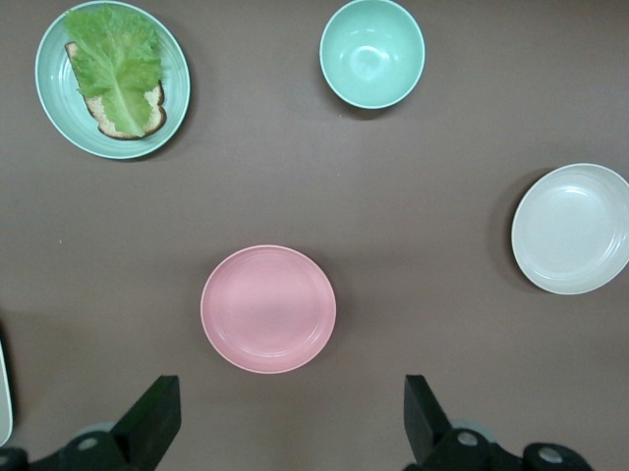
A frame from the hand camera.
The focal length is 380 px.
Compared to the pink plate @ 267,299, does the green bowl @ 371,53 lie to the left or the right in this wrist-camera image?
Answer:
Right.
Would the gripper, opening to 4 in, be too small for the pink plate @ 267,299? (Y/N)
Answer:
Y.
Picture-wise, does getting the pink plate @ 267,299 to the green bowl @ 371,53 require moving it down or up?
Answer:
Up.
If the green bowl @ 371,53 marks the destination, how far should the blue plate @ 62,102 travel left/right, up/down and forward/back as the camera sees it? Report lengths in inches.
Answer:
Right by 16.7 in, up by 2.6 in and forward by 0.0 in.
